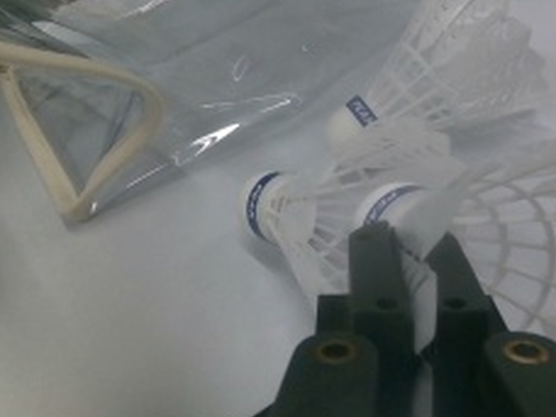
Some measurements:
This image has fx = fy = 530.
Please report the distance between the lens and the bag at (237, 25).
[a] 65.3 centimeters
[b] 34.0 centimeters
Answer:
[b] 34.0 centimeters
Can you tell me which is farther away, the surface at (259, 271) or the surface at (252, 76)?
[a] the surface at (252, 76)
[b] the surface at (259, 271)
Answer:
[a] the surface at (252, 76)
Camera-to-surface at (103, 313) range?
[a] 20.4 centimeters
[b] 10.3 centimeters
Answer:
[a] 20.4 centimeters
